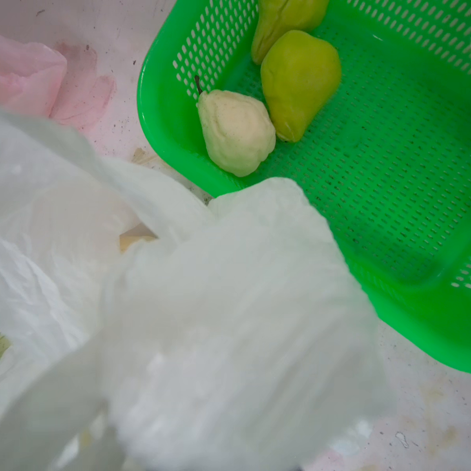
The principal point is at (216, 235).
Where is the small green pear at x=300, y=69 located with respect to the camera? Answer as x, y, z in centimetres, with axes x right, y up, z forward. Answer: (7.4, 13.2, 23.2)
